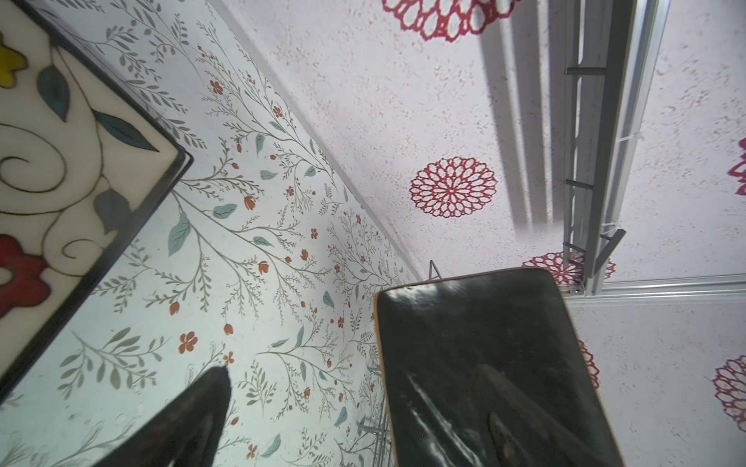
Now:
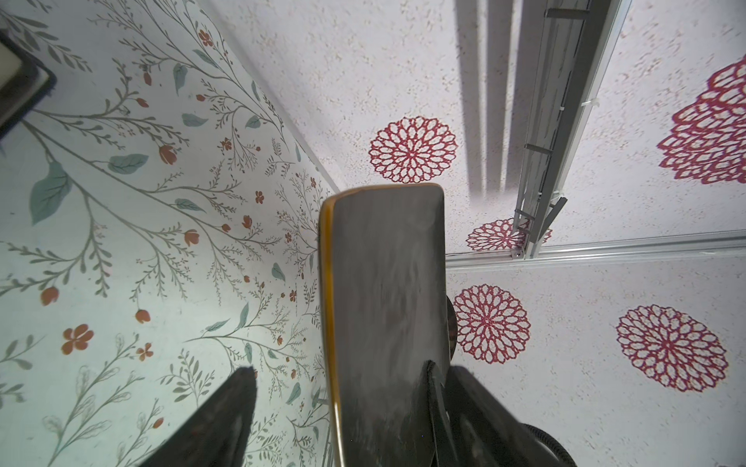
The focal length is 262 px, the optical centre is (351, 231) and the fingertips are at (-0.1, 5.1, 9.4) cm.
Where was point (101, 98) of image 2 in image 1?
[211, 165]
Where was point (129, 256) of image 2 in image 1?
[222, 281]
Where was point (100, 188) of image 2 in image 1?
[207, 230]
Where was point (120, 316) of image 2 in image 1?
[214, 328]
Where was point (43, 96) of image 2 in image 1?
[186, 171]
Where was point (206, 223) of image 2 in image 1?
[274, 256]
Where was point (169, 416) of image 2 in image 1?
[242, 417]
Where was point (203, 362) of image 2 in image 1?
[268, 373]
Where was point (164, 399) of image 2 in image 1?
[239, 401]
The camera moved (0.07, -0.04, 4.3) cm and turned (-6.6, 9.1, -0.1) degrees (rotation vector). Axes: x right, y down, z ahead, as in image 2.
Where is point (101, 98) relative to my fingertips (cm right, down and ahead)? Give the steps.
Same point in image 1: (211, 165)
Lens distortion: small
Without the rotation = (211, 165) rotated by (6.6, -9.1, 0.1) degrees = (145, 122)
Parallax in x = 145 − 101 = 44 px
Pixels from centre = 145 − 351 = -206 px
Depth = (focal length × move right − pixels from centre × move ahead) / parallax = (262 × 0.07 − (-206) × 4.3) / 44 = (18.34 − (-885.8)) / 44 = 904.14 / 44 = 20.5 cm
Right of the camera ≈ -19.5 cm
Down from the camera ≈ -9.8 cm
Offset = (right, down, depth) − fingertips = (-19.5, -9.8, 20.5) − (-0.1, 5.1, 9.4) = (-19.4, -14.9, 11.1) cm
Would closing now pinch that exact spot? no
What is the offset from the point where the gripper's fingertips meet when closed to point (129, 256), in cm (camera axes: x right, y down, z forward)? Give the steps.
Same point in image 1: (222, 281)
Lens distortion: small
Without the rotation = (222, 281) rotated by (6.6, -9.1, 0.1) degrees = (168, 253)
Parallax in x = 168 − 129 = 39 px
Pixels from centre = 168 − 351 = -183 px
Depth = (focal length × move right − pixels from centre × move ahead) / parallax = (262 × 0.07 − (-183) × 4.3) / 39 = (18.34 − (-786.9)) / 39 = 805.24 / 39 = 20.6 cm
Right of the camera ≈ -17.5 cm
Down from the camera ≈ 1.8 cm
Offset = (right, down, depth) − fingertips = (-17.5, 1.8, 20.6) − (-0.1, 5.1, 9.4) = (-17.4, -3.3, 11.2) cm
Would closing now pinch that exact spot? no
